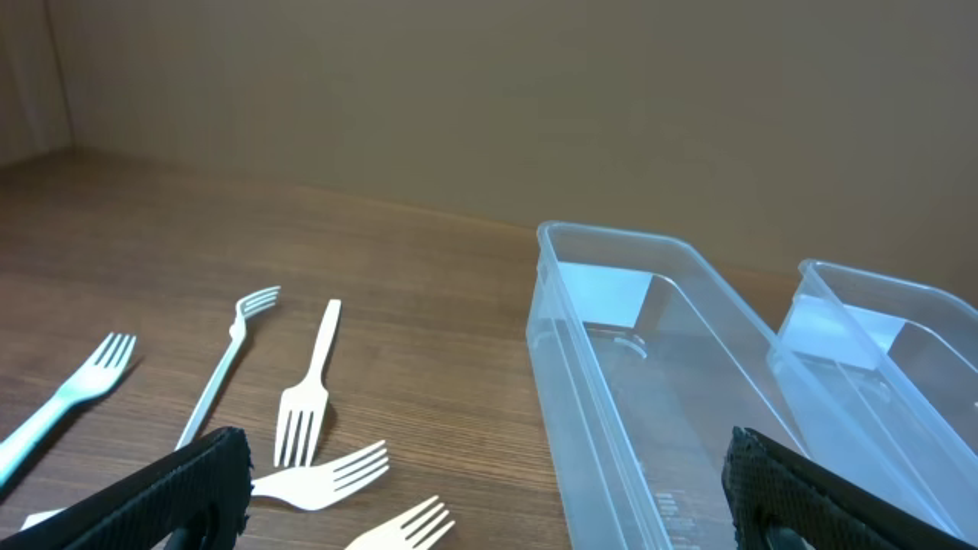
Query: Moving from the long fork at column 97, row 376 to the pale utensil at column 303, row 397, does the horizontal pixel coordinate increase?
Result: yes
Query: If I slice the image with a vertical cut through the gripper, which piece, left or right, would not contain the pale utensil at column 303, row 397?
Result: right
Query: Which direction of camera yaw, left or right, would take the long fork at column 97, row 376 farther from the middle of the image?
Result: right
